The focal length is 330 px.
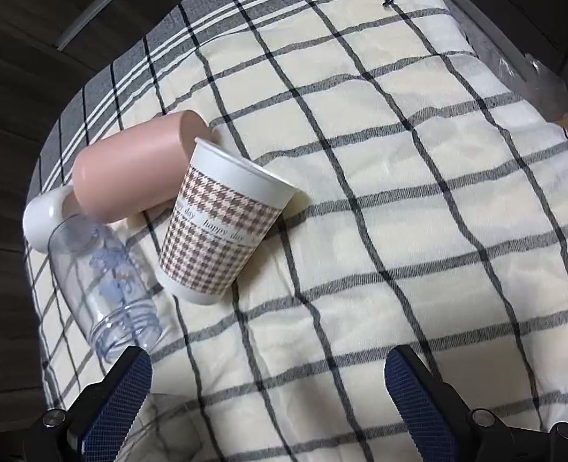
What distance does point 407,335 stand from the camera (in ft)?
0.601

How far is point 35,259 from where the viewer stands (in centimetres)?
36.6

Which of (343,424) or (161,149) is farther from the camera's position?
(161,149)

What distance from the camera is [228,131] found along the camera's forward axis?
0.264 metres

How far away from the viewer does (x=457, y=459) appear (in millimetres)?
56

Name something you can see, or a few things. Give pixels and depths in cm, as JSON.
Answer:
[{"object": "pink cup", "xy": [135, 171], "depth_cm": 22.2}, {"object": "checked cloth", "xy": [424, 240], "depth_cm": 19.0}, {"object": "white cup", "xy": [46, 219], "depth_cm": 26.0}, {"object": "houndstooth paper cup", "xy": [220, 224], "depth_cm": 18.5}]

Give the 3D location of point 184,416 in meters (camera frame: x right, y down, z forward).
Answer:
(-0.078, 0.146, 0.224)

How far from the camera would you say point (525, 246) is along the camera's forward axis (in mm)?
163

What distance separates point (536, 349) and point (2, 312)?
1035 millimetres

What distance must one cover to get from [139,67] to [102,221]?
213 millimetres

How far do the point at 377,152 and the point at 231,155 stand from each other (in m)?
0.099

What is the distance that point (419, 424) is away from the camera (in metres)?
0.079

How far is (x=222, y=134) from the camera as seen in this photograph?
0.265 meters

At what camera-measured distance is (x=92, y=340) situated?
0.209 metres

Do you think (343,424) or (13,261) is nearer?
(343,424)

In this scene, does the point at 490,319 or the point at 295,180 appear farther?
the point at 295,180

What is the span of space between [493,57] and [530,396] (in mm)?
706

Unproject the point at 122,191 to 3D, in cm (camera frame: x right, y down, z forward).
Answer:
(-12.2, -3.2, 22.9)
